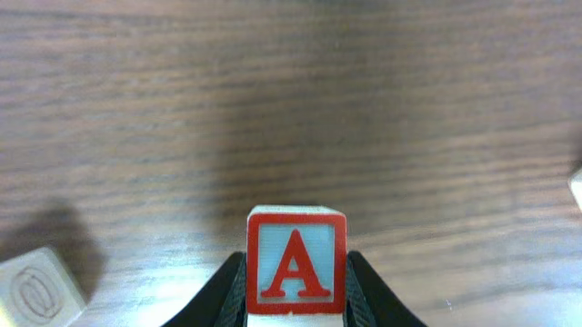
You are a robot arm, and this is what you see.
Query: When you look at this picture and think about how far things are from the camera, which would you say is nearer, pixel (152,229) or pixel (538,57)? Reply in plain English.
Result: The closer one is pixel (152,229).
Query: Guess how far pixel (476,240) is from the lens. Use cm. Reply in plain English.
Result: Its depth is about 13.5 cm.
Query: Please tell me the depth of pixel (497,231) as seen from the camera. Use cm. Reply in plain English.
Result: It's roughly 13.6 cm from the lens.
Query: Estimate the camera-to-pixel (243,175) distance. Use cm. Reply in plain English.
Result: 12.4 cm, roughly.
